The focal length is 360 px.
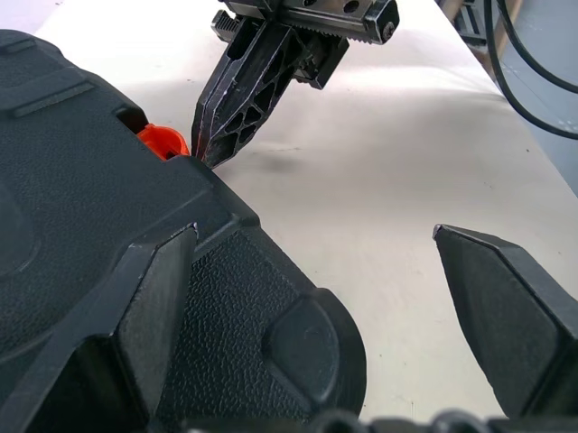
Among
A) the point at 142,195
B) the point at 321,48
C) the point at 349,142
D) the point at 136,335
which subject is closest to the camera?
the point at 136,335

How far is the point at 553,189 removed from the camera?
204 millimetres

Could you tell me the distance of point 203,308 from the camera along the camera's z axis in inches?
4.38

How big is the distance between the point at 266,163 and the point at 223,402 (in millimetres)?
128

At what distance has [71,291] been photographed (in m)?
0.098

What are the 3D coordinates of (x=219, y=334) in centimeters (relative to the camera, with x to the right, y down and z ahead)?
(-2.1, 3.5, 10.8)

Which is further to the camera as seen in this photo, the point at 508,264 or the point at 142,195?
the point at 142,195

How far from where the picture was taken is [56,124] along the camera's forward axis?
13.3 cm

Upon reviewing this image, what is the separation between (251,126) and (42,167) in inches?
3.43

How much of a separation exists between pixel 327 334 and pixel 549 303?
0.066 metres

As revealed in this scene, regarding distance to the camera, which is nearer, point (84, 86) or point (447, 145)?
point (84, 86)

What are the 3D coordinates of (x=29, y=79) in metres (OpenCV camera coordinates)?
(-0.104, -0.055, 0.142)

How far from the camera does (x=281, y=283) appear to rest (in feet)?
0.386

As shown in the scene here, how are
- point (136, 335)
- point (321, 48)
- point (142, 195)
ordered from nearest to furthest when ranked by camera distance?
point (136, 335)
point (142, 195)
point (321, 48)

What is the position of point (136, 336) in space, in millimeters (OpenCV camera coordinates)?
(-28, 22, 65)

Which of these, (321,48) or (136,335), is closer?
(136,335)

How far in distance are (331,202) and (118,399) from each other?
0.136 meters

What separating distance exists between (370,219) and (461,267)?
8.9 cm

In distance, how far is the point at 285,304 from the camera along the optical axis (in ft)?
0.375

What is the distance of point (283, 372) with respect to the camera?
10.5 centimetres

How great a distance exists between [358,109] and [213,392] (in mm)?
193

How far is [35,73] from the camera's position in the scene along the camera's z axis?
0.145 m

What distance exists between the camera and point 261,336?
108 mm
